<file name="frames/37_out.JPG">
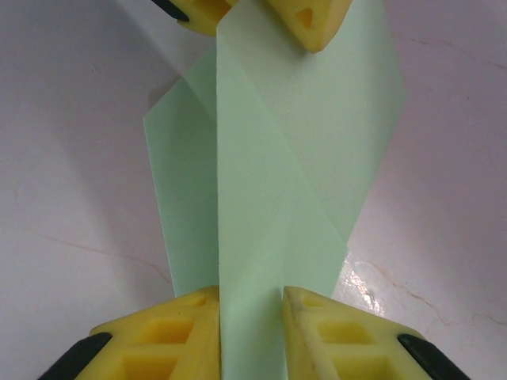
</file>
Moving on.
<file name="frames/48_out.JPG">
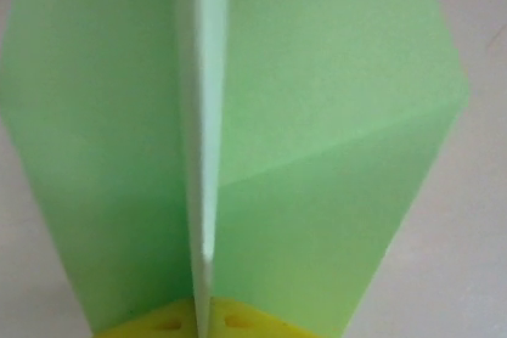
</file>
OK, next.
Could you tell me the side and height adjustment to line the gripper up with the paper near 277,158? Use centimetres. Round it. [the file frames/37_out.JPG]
right 1; up 4

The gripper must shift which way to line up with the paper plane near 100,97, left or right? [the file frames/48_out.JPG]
left

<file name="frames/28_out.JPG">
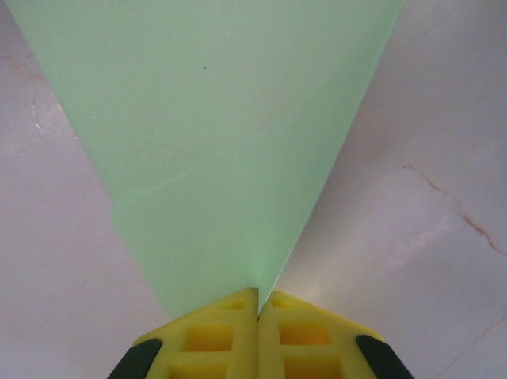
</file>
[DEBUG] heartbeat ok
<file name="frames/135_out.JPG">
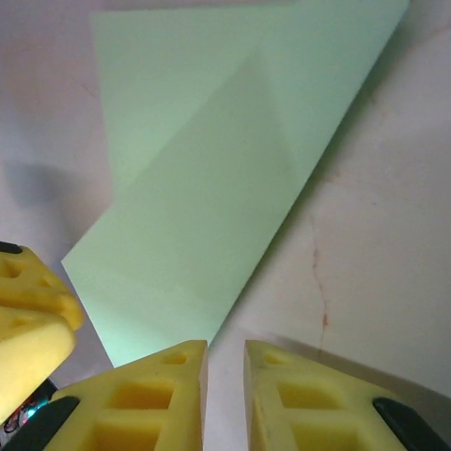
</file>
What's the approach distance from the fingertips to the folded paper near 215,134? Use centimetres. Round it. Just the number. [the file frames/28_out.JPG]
2

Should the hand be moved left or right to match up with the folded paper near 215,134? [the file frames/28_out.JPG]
left

